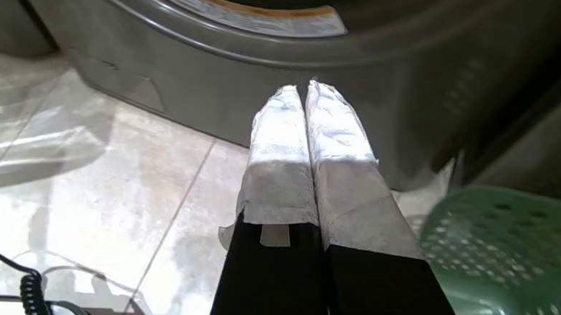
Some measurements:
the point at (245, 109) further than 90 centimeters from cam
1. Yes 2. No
2
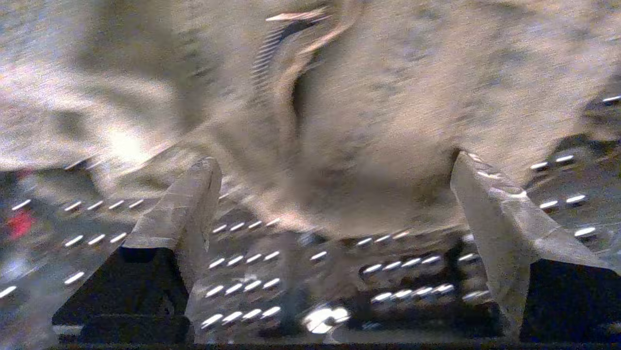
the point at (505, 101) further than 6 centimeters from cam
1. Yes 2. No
1
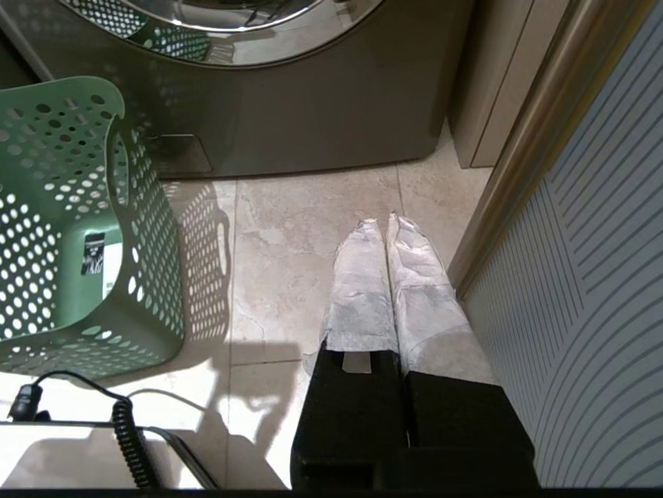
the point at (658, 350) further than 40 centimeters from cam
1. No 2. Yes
1
